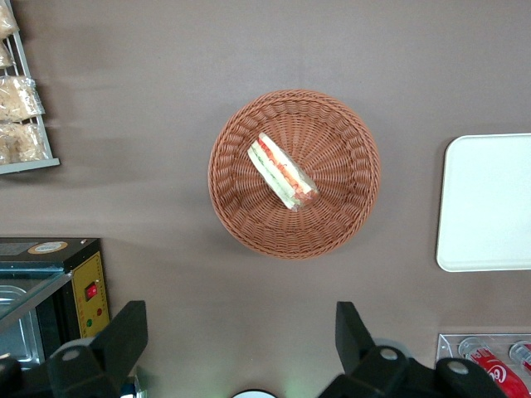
finger alignment to the sandwich at (280, 171) - Right 3.5 centimeters, up 4.5 centimeters
axial distance tip to the sandwich at (280, 171) - 35.3 centimeters
